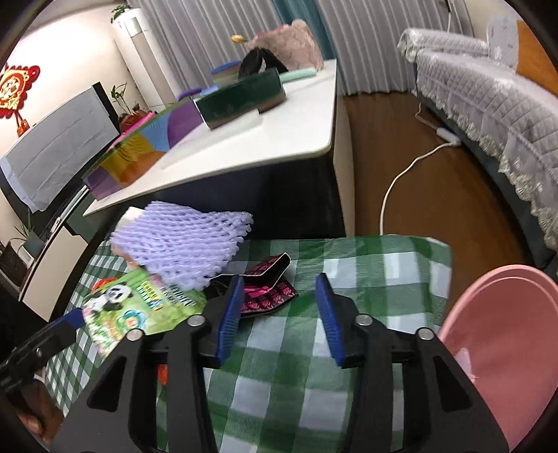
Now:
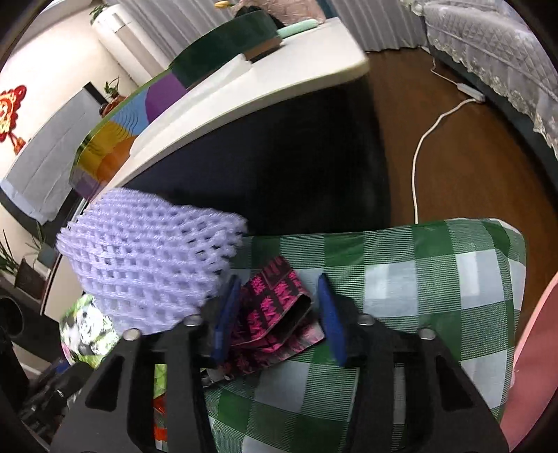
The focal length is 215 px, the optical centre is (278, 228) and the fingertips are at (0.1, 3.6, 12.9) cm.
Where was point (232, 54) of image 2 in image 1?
[248, 107]
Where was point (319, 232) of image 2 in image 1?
[296, 238]
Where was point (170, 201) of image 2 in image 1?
[200, 210]
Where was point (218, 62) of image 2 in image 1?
[237, 109]
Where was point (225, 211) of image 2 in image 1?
[238, 211]
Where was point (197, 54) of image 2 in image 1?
[222, 101]
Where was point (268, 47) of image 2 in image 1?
[275, 101]
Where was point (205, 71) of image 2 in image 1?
[225, 114]
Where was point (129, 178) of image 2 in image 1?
[159, 188]
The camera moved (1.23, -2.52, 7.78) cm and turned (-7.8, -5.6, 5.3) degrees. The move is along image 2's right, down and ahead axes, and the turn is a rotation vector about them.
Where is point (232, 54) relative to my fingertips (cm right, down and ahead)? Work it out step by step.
Same point in image 1: (248, 107)
Lens distortion: too large to triangulate
Estimated depth ≈ 16.6 cm
Right of the camera ≈ -4.9 cm
Down from the camera ≈ -18.3 cm
Offset = (right, down, depth) - fingertips = (-4.9, -18.3, 16.6) - (0.1, 3.6, 12.9) = (-5.0, -21.9, 3.7) cm
Between the fingers? no
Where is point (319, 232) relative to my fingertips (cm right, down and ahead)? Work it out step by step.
Same point in image 1: (296, 238)
Lens distortion: small
With the camera's turn undone = (296, 238) rotated by (7.8, 5.6, -5.3) degrees = (317, 206)
Shift in y = 206 - 232 = -26 px
Pixels from centre = 206 - 228 = -22 px
Depth = (focal length × move down - pixels from centre × move ahead) / shift = (215 × (-2.52) - (-22) × 7.78) / (-26) = (-541.8 - (-171.16)) / (-26) = -370.64 / (-26) = 14.3 cm
Right of the camera = (x - centre x) × depth / focal length = (319 - 278) × 14.3 / 215 = 2.7 cm
Down from the camera = (y - centre y) × depth / focal length = (232 - 228) × 14.3 / 215 = 0.3 cm
Offset = (right, down, depth) - fingertips = (2.7, 0.3, 14.3) - (0.1, 3.6, 12.9) = (2.6, -3.3, 1.4) cm
Between the fingers? no
